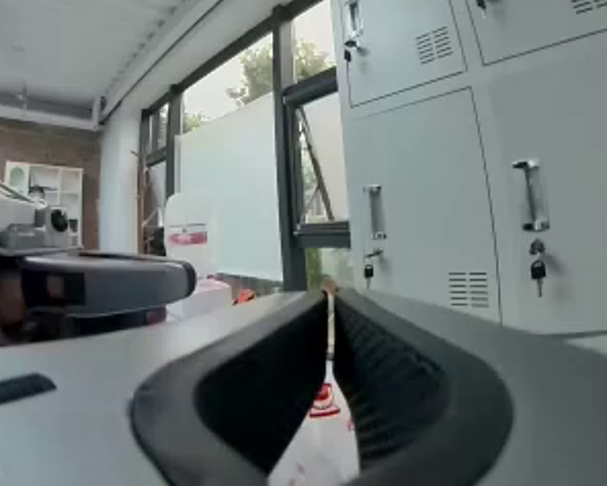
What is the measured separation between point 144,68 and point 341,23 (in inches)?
120.69

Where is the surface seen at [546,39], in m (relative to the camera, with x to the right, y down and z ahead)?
(0.385, -0.289, 0.326)

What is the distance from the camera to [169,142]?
3089 millimetres

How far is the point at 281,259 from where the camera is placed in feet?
6.13

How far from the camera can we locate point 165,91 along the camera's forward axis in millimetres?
3169

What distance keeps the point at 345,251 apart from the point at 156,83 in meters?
2.85

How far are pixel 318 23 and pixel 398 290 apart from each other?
1.82 metres

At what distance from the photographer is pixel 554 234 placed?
0.39 metres

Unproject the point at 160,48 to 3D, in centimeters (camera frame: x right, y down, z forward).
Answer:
(-138.0, -170.0, 234.6)

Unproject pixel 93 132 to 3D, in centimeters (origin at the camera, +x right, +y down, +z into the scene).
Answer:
(-318.0, -143.6, 397.2)

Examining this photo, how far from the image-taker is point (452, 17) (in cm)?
42.0

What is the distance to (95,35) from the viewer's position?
7.315 ft

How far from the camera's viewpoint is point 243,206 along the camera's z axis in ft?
7.52

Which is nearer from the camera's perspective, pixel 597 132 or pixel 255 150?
pixel 597 132

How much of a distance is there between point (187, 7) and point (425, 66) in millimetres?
2347

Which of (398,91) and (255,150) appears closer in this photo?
(398,91)

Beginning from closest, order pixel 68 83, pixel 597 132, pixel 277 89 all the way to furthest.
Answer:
pixel 597 132 < pixel 277 89 < pixel 68 83

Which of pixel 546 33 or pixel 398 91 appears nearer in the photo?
pixel 546 33

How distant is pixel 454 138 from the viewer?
18.61 inches

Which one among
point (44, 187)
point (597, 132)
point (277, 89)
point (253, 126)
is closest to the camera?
point (597, 132)

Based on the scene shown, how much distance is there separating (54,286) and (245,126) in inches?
88.97

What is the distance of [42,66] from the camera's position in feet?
8.50

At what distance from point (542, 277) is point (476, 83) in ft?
1.08
